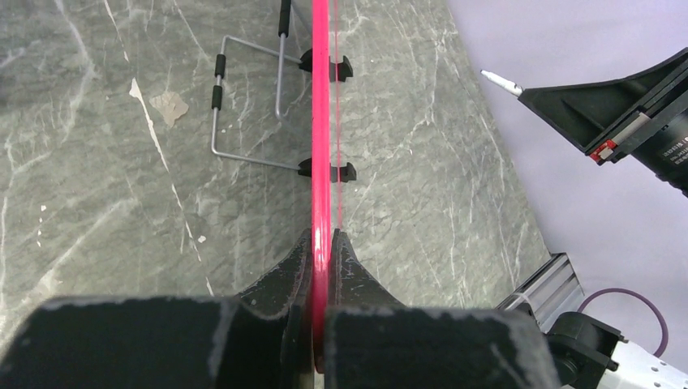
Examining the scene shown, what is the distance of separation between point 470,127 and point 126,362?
0.674 metres

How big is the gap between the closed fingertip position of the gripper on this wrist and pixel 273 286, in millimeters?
64

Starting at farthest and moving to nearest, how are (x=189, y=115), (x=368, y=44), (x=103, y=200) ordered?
(x=368, y=44), (x=189, y=115), (x=103, y=200)

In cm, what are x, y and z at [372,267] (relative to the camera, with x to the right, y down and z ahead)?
(3.8, 9.0, 44.7)

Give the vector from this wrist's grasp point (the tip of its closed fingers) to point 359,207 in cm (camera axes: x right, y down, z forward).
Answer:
(2.7, -0.3, 31.0)

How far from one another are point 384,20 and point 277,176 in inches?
14.00

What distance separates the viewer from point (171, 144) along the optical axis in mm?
353

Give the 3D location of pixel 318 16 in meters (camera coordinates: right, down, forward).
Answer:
(-0.009, -0.063, 0.123)

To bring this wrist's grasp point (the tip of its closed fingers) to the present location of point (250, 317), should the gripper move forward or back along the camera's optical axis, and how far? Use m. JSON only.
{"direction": "back", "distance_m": 0.108}

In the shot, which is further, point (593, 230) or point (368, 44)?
point (593, 230)

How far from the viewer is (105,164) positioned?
317 millimetres

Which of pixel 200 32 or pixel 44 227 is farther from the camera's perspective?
pixel 200 32

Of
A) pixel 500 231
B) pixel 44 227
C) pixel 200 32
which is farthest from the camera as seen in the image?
pixel 500 231

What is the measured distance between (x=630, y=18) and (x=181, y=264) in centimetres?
71.3

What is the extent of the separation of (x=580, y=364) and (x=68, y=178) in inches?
22.43

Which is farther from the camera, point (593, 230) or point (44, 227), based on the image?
point (593, 230)

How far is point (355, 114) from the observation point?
0.497 meters

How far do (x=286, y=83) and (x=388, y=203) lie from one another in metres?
0.209

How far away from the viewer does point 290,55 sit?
462mm

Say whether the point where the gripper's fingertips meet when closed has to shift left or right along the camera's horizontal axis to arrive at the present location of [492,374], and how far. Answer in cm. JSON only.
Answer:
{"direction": "right", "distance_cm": 2.0}

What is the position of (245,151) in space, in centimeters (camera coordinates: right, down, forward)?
(-11.0, -5.0, 39.4)

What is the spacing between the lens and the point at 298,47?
0.475m

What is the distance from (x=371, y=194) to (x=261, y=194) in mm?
156

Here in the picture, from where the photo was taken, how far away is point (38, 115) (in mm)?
300

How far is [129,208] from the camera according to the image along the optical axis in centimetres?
31.9

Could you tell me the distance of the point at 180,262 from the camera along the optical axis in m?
0.331

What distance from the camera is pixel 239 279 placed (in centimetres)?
35.6
